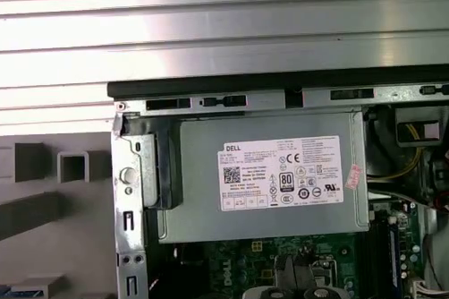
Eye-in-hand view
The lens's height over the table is 0.379 m.
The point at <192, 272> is 0.091 m above the table.
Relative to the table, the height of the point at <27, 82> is 0.000 m.
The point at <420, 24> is 0.000 m above the table.
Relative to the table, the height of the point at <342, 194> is 0.154 m.
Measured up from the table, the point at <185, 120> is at 0.155 m.
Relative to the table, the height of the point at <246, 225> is 0.153 m.
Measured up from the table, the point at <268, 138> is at 0.154 m.
